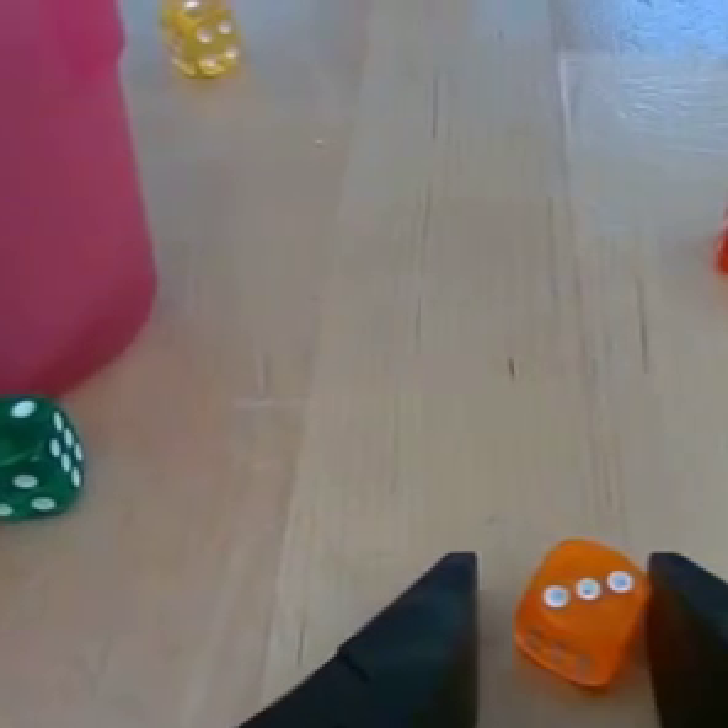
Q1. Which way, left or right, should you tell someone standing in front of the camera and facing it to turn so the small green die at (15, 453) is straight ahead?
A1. right

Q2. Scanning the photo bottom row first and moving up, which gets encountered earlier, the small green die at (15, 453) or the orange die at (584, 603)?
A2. the orange die

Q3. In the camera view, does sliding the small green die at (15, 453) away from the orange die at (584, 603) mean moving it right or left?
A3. left

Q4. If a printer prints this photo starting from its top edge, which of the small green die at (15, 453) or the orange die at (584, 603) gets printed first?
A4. the small green die

